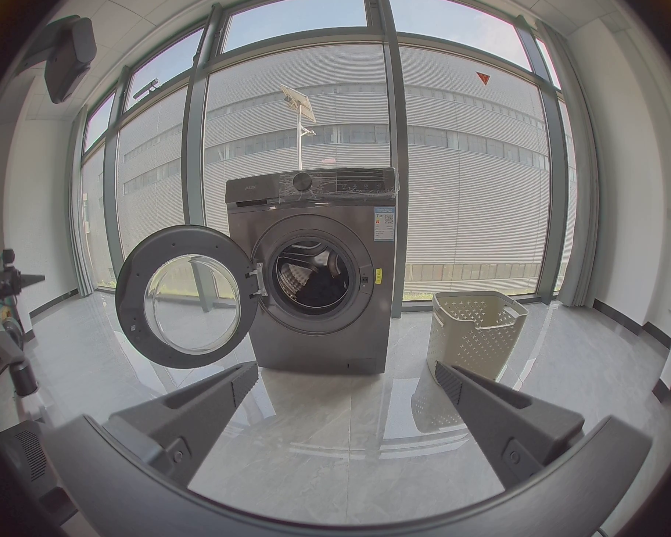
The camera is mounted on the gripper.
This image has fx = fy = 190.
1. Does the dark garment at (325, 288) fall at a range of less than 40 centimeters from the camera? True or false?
false
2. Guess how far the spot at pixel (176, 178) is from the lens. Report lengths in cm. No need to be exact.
approximately 120 centimeters
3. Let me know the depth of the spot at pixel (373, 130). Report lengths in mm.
approximately 1044 millimeters
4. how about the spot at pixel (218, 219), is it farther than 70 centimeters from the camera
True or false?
true
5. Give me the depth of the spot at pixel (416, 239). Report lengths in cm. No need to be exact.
approximately 117 centimeters
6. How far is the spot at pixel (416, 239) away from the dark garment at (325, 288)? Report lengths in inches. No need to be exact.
approximately 29 inches
